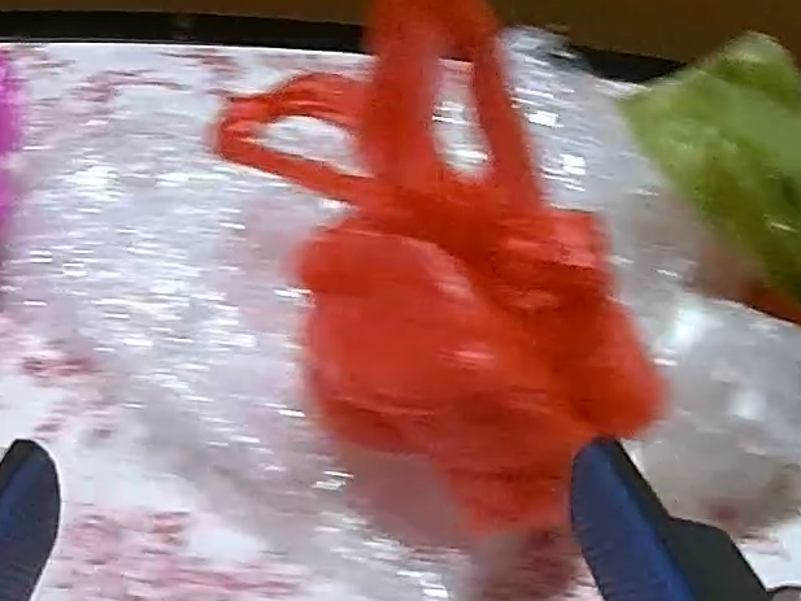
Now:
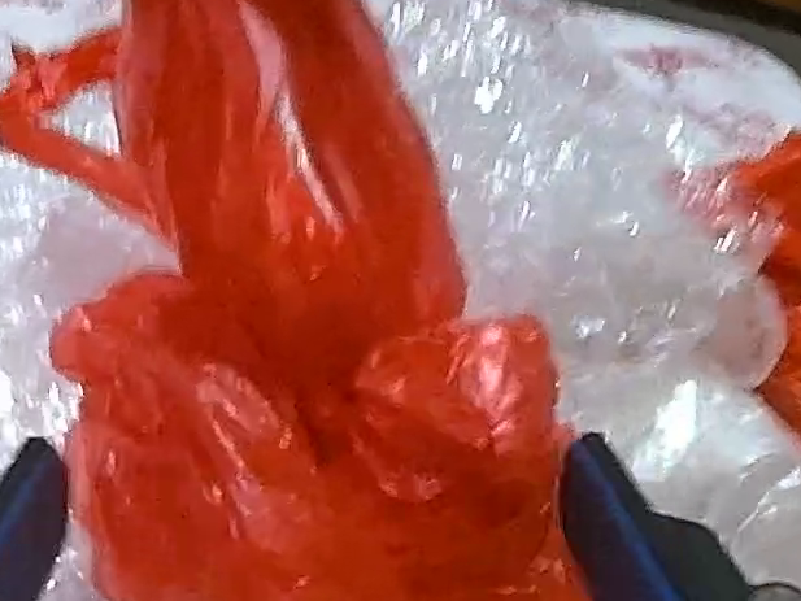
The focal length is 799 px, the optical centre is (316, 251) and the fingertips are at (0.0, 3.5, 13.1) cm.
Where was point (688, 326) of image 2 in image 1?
[686, 262]
